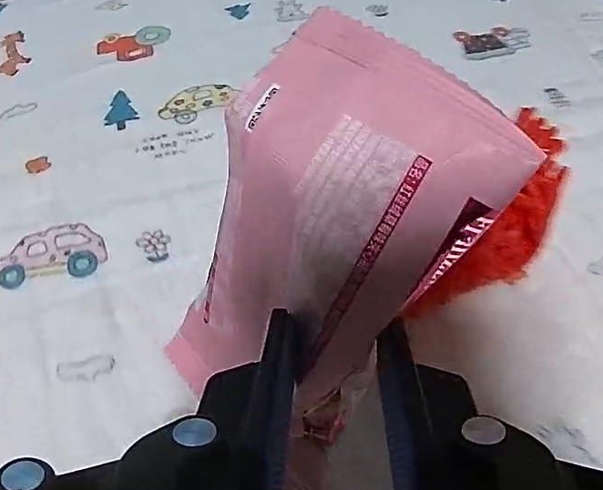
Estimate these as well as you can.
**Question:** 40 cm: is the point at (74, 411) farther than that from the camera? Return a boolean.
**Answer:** false

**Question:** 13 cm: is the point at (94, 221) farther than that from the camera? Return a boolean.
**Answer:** true

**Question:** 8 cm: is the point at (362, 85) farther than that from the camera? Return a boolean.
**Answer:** true

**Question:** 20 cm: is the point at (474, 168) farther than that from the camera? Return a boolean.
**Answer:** false

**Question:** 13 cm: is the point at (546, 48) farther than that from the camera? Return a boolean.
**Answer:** true

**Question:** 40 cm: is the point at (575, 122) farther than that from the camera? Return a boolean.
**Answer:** false

